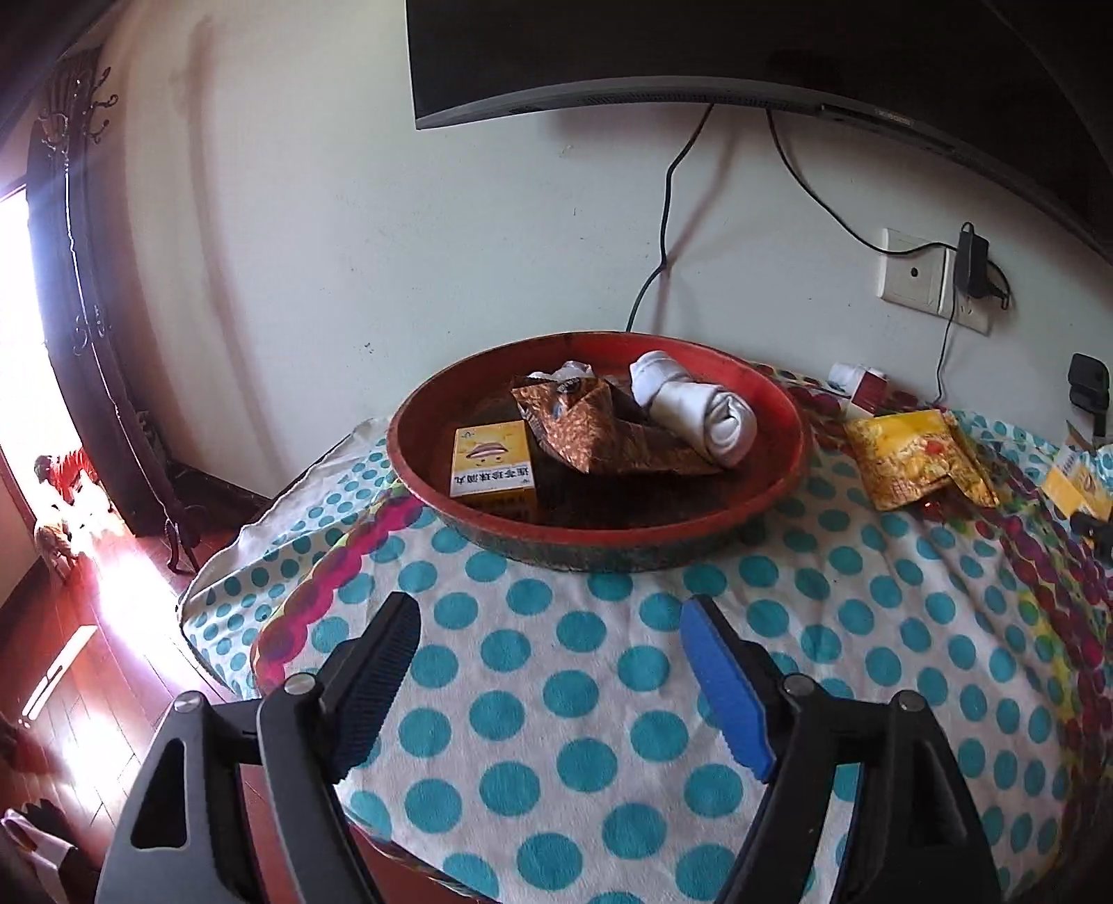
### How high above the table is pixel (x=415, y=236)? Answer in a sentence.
Its height is 0.162 m.

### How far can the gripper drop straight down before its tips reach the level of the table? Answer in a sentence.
I'd estimate 0.076 m.

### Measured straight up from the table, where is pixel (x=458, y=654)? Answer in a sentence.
Its height is 0.000 m.

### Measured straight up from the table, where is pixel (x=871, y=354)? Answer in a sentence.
Its height is 0.043 m.

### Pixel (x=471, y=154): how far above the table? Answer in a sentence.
It's 0.267 m up.

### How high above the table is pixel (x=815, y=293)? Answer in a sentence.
It's 0.101 m up.

